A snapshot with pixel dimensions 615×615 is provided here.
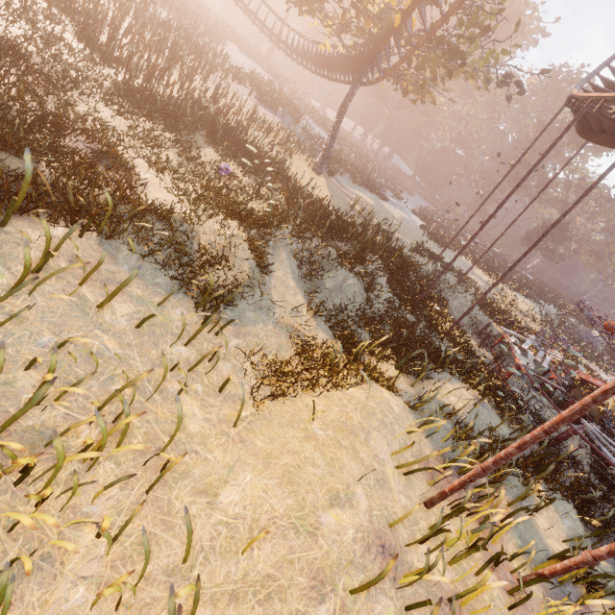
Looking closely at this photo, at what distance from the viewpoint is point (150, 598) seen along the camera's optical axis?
11.2 ft

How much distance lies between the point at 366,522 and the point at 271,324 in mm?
5095

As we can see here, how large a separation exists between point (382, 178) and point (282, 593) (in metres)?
57.3

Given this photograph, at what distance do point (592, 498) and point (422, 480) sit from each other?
25.0ft

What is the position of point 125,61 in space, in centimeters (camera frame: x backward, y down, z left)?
(-1234, -989, 731)

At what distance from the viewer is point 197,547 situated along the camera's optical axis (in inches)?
155

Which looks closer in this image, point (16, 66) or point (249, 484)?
point (249, 484)

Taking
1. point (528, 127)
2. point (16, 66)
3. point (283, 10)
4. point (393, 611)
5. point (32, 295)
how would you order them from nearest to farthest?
point (393, 611) < point (32, 295) < point (16, 66) < point (283, 10) < point (528, 127)

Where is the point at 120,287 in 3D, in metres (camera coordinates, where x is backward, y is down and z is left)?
(-5.16, -0.33, 3.14)

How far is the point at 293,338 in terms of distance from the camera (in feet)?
28.4

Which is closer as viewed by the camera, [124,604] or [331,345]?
[124,604]

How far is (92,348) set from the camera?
16.4 ft

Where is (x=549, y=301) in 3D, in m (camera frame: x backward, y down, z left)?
(-34.88, -0.71, -27.41)

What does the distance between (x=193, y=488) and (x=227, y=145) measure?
46.9 ft

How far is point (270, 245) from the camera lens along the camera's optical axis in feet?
34.2

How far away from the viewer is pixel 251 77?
95.7 ft

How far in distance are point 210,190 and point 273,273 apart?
3534mm

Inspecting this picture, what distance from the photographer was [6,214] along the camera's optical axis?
4684 millimetres

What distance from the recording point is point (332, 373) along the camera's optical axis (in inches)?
313

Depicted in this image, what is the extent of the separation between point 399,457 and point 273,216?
30.5 feet

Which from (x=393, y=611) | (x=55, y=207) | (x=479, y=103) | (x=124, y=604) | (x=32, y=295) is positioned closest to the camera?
(x=124, y=604)

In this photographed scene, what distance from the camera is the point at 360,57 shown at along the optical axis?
1958 centimetres
